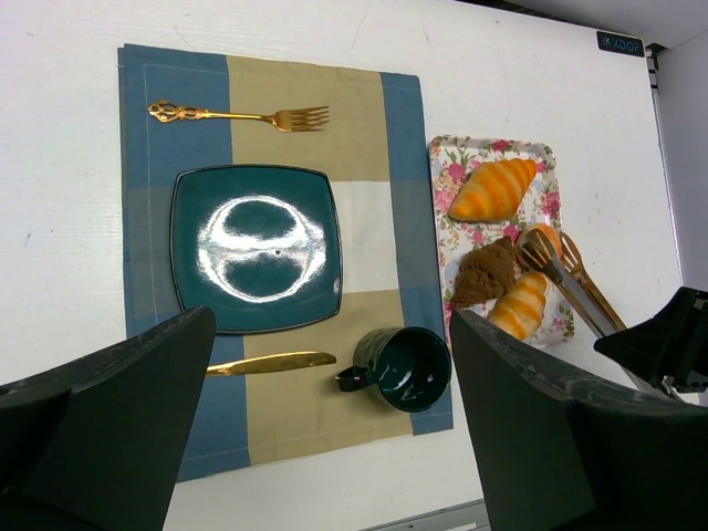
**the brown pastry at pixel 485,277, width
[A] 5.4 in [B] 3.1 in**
[B] 3.1 in

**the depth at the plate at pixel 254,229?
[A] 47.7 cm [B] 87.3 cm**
[A] 47.7 cm

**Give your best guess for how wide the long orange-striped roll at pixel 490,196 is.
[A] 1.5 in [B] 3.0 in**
[B] 3.0 in

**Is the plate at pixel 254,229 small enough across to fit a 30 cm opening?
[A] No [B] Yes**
[B] Yes

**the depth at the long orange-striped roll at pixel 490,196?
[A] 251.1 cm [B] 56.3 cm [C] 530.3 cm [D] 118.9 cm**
[B] 56.3 cm

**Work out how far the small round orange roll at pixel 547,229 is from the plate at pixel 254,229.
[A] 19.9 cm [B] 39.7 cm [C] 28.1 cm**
[B] 39.7 cm

